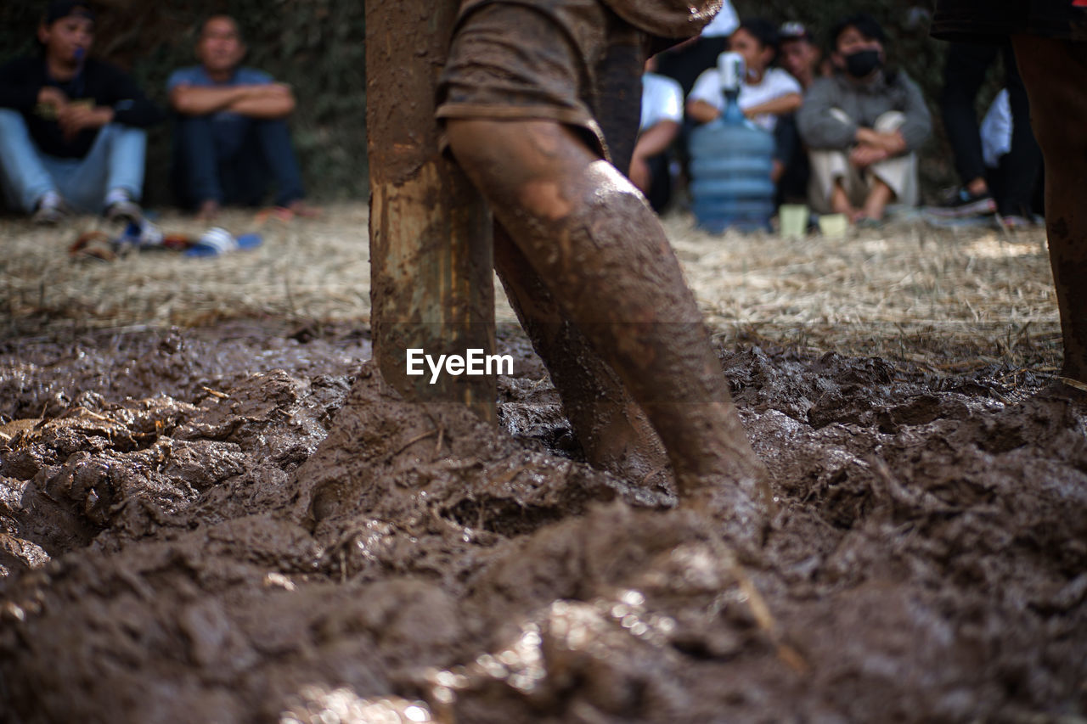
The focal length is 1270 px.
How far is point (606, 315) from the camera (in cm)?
217.0
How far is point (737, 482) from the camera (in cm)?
218.6
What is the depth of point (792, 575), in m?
2.115
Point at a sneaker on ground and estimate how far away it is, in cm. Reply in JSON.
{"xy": [965, 204], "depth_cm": 472.4}
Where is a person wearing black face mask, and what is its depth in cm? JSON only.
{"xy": [862, 128], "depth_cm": 480.9}
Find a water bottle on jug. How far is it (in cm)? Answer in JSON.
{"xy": [730, 163], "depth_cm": 481.8}
